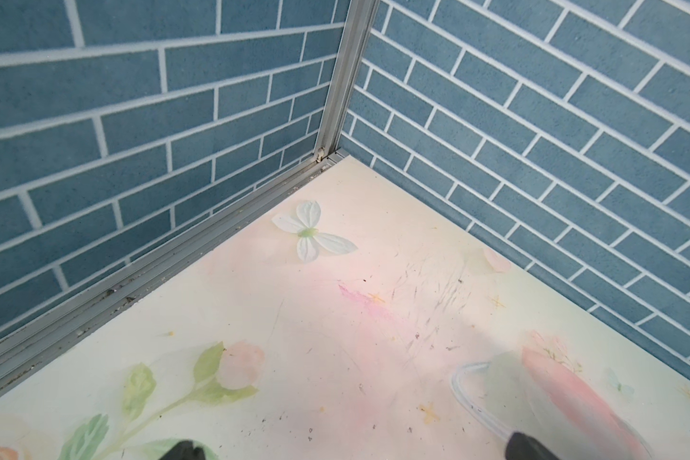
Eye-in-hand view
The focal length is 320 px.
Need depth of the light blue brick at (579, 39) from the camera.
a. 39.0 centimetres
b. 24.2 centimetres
a.
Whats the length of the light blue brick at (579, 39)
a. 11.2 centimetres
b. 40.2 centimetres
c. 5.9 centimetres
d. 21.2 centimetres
a.
